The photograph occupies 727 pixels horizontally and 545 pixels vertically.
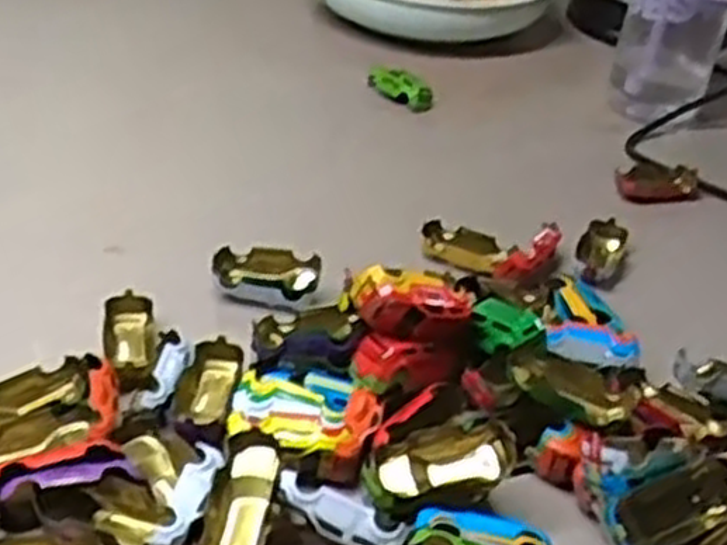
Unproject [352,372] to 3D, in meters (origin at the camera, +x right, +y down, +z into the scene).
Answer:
(-0.006, 0.052, 0.545)

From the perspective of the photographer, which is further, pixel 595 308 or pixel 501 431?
pixel 595 308

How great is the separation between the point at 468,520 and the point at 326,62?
538mm

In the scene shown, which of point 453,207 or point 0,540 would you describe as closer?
point 0,540

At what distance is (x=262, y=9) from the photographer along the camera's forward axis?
1.010m

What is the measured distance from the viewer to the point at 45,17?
0.898 meters

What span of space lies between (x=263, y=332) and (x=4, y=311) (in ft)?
0.496

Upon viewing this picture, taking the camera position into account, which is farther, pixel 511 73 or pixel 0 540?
pixel 511 73

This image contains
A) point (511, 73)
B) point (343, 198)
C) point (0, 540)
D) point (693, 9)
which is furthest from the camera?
point (511, 73)

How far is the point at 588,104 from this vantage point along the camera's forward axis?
35.45 inches

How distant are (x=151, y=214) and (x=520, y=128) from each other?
0.324m

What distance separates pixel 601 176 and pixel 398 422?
0.341m

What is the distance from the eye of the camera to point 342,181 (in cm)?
73.8

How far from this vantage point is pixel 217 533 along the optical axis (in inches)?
18.45

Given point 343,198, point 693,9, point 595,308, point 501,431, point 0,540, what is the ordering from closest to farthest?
point 0,540
point 501,431
point 595,308
point 343,198
point 693,9

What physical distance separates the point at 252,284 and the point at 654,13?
17.10 inches

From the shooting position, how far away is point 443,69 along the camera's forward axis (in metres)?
0.888

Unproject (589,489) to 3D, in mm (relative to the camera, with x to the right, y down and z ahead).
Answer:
(107, 103, 501)

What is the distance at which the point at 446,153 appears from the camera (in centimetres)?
79.5

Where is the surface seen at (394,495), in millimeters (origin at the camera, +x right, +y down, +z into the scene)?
(14, 102, 477)

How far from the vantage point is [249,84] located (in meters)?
0.841

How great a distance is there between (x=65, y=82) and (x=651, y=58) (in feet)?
1.587

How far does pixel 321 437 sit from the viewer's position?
1.648 feet
